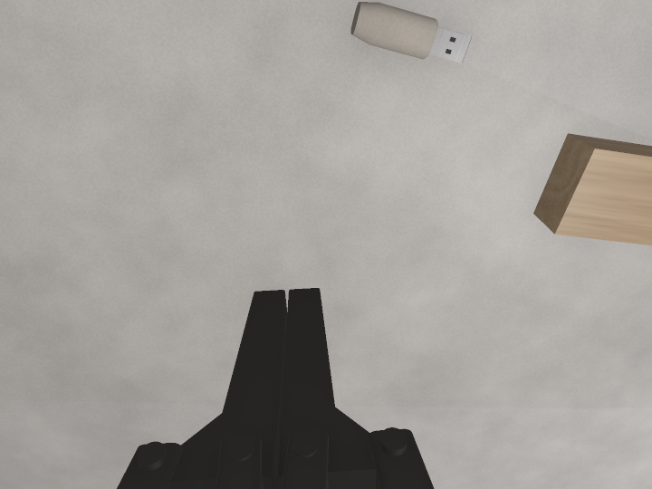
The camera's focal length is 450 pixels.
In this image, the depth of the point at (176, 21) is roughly 14.1 cm.
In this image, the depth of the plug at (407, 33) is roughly 13.6 cm.
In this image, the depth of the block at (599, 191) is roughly 16.1 cm.
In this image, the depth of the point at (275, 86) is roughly 15.3 cm.
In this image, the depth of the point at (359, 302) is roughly 20.2 cm.
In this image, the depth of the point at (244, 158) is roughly 16.5 cm.
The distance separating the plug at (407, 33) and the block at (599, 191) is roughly 9.0 cm.
